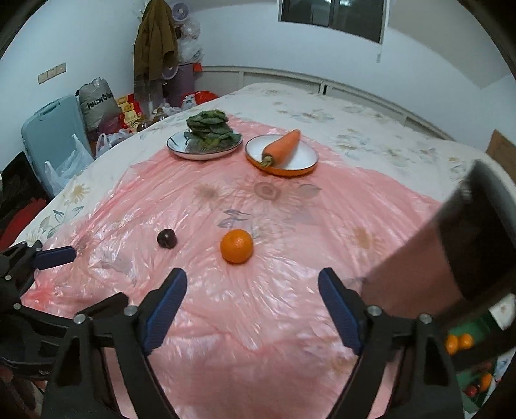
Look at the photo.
The real-world width of the orange at column 237, row 243 is close to 0.04 metres.
The estimated depth of the dark fruit at column 167, row 240 from the camera is 0.26 metres.
